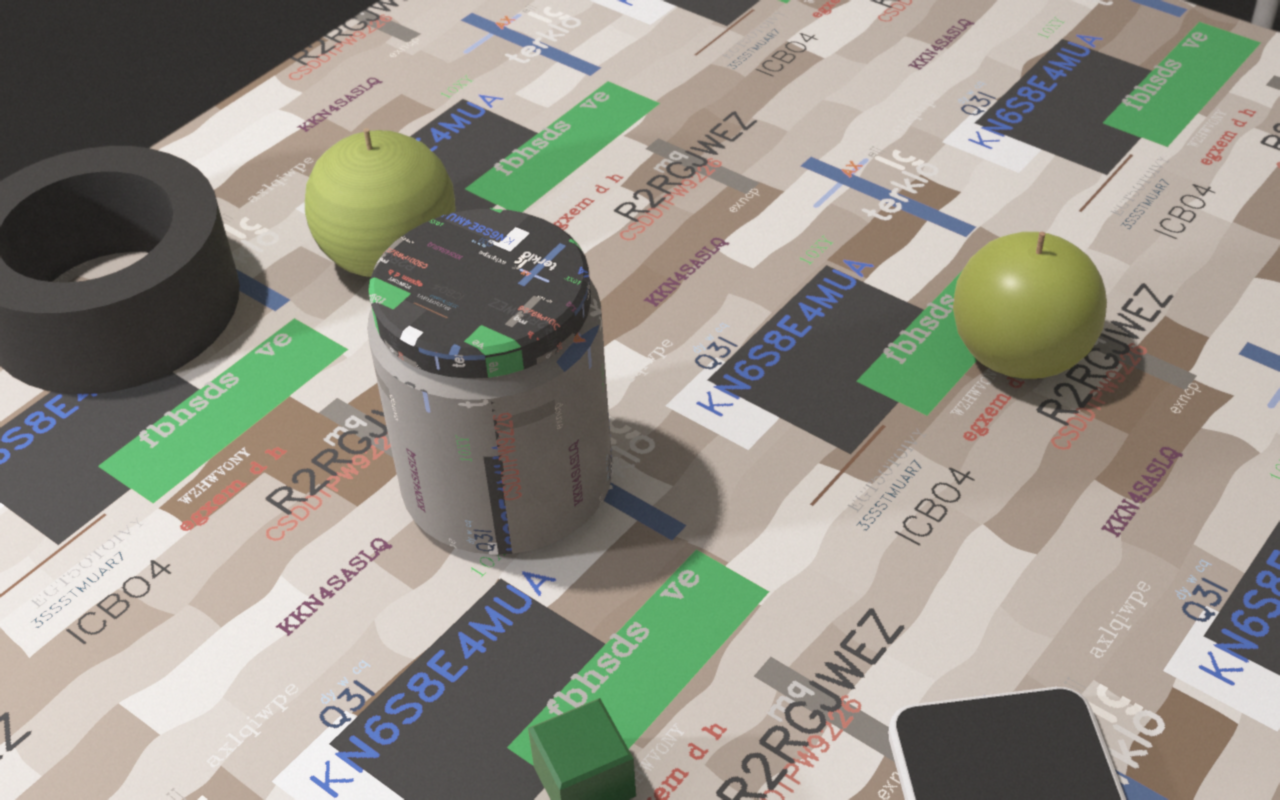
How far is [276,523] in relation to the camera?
2.158 feet

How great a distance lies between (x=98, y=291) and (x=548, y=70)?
0.29 meters

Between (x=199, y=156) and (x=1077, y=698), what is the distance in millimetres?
508

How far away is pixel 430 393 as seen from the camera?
0.58 m

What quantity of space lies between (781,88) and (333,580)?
0.37m

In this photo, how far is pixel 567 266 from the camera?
0.59 metres

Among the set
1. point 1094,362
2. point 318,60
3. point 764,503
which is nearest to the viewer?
point 764,503

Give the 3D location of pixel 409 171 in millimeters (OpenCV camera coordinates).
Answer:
(-101, -101, 722)

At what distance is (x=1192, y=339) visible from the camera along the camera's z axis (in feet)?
2.34

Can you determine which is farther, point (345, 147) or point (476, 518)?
point (345, 147)

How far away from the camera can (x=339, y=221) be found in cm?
71.9

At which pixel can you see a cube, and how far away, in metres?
(583,756), 0.546 metres

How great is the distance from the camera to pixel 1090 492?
2.146ft

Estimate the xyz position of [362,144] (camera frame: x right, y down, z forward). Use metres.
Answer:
(-0.123, -0.113, 0.728)

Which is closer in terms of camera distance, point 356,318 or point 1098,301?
point 1098,301

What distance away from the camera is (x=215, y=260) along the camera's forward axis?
2.363ft

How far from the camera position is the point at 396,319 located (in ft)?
1.88

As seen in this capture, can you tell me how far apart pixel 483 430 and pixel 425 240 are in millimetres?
76

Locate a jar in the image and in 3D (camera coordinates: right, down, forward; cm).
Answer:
[492, 379], at (-5.2, -0.7, 57.4)
